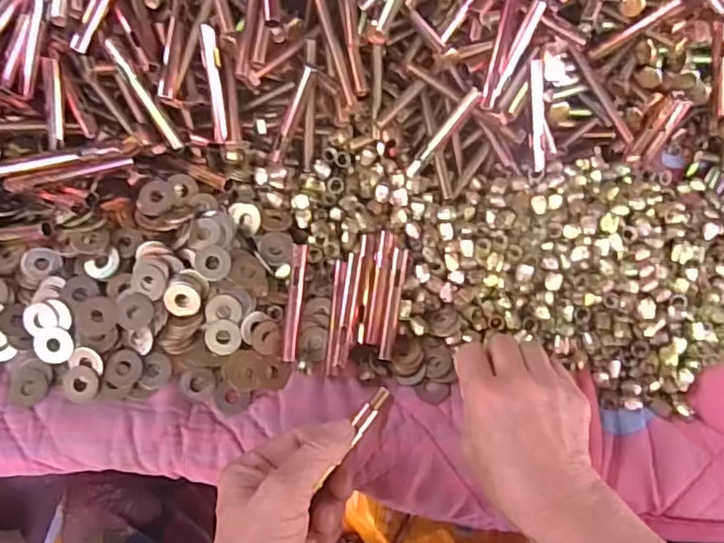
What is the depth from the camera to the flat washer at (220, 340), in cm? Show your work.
Edges: (203, 337), (241, 337)
Physical size across the view ~ 2.7 cm
Size in pixels = 241 - 203 = 38 px
Focal length ~ 600 px
Depth = focal length * physical size / size in pixels = 600 * 2.7 / 38 = 42.6 cm
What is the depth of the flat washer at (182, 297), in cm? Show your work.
Edges: (162, 299), (201, 299)
Physical size across the view ~ 2.7 cm
Size in pixels = 201 - 162 = 39 px
Depth = focal length * physical size / size in pixels = 600 * 2.7 / 39 = 41.5 cm
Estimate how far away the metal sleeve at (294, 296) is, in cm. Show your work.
Edges: (301, 244), (287, 362)
Physical size across the view ~ 8.6 cm
Size in pixels = sqrt((301 - 287)**2 + (362 - 244)**2) = 119 px
Depth = focal length * physical size / size in pixels = 600 * 8.6 / 119 = 43.4 cm
